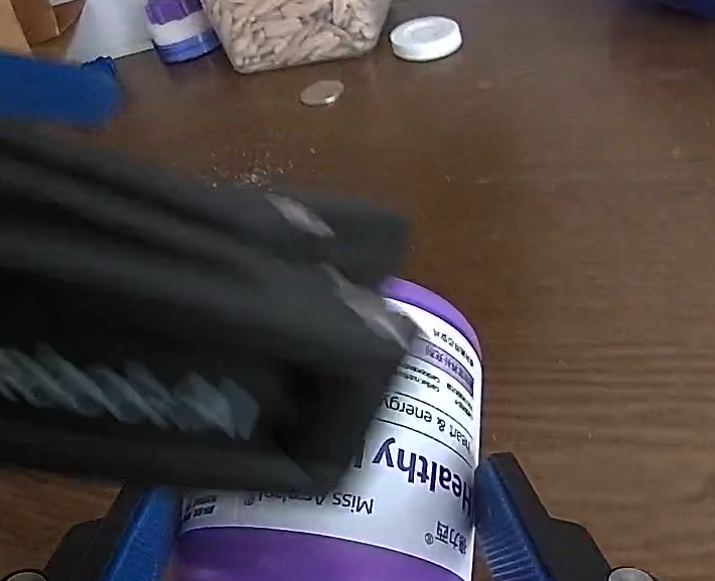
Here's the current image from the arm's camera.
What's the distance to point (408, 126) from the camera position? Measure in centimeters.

It's about 28.6 centimeters away.

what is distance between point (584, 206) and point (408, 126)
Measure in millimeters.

Estimated: 100 millimeters.

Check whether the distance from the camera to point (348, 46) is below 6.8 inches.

Nope

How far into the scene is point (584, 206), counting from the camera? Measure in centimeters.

22.2 centimeters or so.

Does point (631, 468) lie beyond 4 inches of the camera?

Yep

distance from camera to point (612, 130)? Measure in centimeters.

I'd say 24.9 centimeters.

